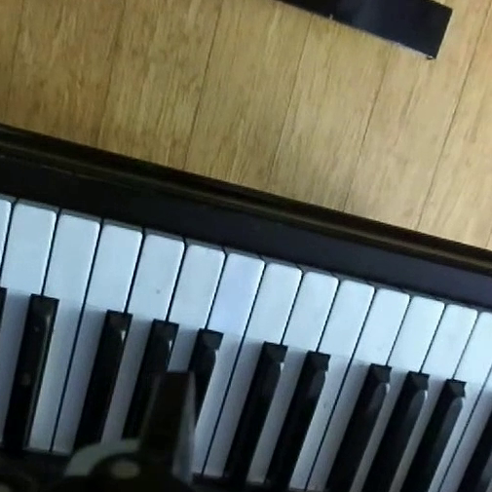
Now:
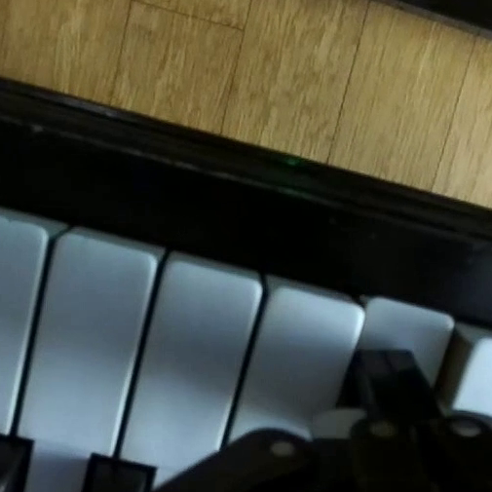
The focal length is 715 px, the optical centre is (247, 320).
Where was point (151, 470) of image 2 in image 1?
[56, 300]
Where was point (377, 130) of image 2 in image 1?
[237, 83]
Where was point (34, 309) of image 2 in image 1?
[5, 234]
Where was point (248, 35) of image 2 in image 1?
[129, 2]
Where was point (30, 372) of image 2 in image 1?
[4, 262]
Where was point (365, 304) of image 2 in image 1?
[143, 231]
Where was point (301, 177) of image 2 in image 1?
[120, 174]
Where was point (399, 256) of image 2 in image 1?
[161, 210]
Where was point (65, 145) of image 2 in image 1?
[14, 164]
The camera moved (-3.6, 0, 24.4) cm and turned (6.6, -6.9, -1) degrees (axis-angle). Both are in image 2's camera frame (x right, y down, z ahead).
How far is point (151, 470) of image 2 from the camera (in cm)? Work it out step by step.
In image 1: (56, 300)
Lens distortion: small
Without the rotation = (56, 300) rotated by (-6.6, 6.9, 1) degrees = (145, 380)
Shift in y = 380 − 470 = -90 px
Pixels from centre = 380 − 320 = 60 px
Depth = (focal length × move down − pixels from centre × move ahead) ÷ shift = (715 × 0 − 60 × 24.4) ÷ (-90) = (0 − 1464) ÷ (-90) = -1464 ÷ (-90) = 16.3 cm
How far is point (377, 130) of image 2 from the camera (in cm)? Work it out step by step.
In image 1: (237, 83)
Lens distortion: small
Without the rotation = (237, 83) rotated by (-6.6, 6.9, 1) degrees = (326, 171)
Shift in x = 326 − 377 = -51 px
Pixels from centre = 326 − 247 = 79 px
Depth = (focal length × move right − pixels from centre × move ahead) ÷ shift = (715 × (-3.6) − 79 × 24.4) ÷ (-51) = (-2574 − 1927.6) ÷ (-51) = -4501.6 ÷ (-51) = 88.3 cm
